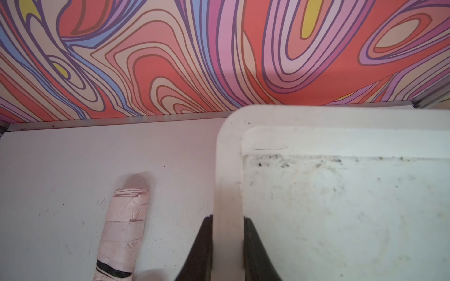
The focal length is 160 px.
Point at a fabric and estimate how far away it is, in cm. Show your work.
Pixel: (122, 234)
Edge pixels: (103, 231), (141, 240)
Size in the image = sqrt((141 - 103)^2 + (240 - 231)^2) = 39 px
Physical size: about 6.7 cm
Distance from the camera = focal length * physical size / size in the image = 160 * 6.7 / 39 = 27.5 cm
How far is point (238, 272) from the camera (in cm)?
7.3
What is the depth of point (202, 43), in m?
0.30
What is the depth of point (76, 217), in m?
0.31
